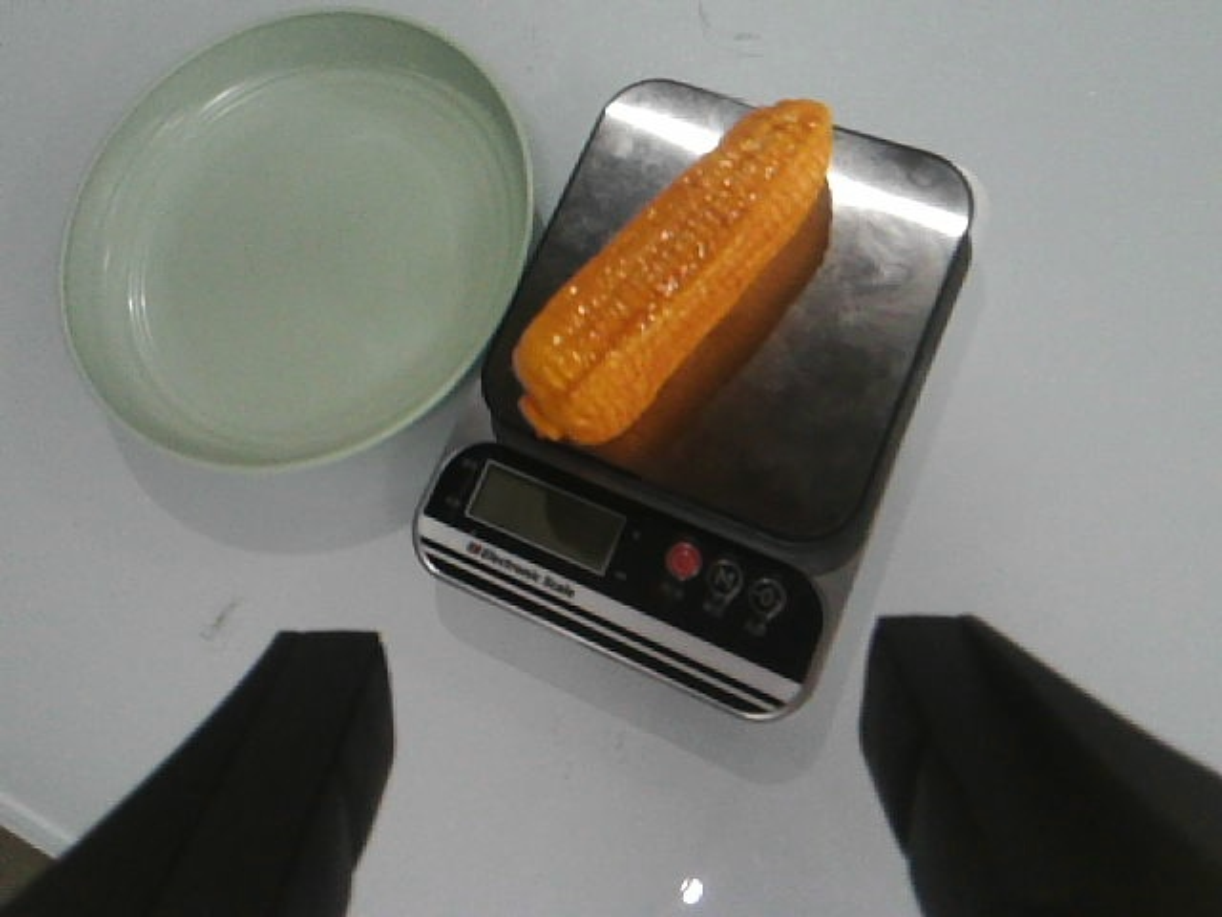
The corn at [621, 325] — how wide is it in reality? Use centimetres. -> 4.2 centimetres
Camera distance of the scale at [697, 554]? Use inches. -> 12.4 inches
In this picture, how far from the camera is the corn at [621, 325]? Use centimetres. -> 28.5 centimetres
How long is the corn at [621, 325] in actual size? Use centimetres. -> 13.8 centimetres
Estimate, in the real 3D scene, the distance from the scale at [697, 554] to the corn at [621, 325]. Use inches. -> 3.3 inches
